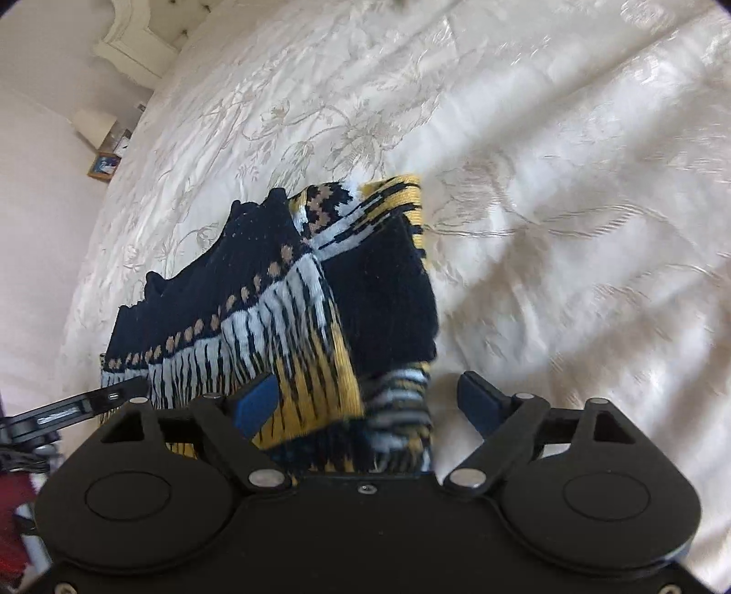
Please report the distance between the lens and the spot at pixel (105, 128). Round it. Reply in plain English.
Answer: From the lens, the spot at pixel (105, 128) is about 119 centimeters away.
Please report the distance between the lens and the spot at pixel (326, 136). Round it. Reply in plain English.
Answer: From the lens, the spot at pixel (326, 136) is about 24 centimeters away.
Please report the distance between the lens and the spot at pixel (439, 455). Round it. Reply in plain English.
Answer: From the lens, the spot at pixel (439, 455) is about 13 centimeters away.
